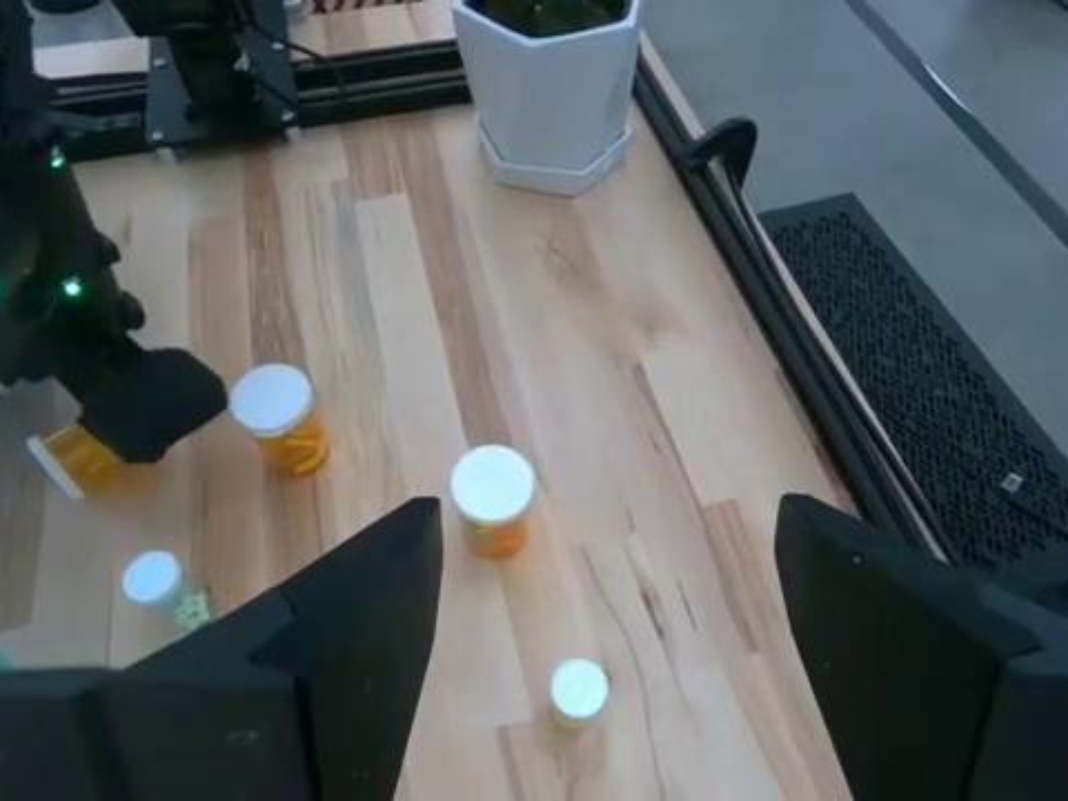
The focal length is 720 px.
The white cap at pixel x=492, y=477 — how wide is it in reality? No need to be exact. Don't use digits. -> forty-four millimetres
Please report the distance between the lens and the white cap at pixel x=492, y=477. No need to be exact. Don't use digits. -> three hundred eighty-eight millimetres
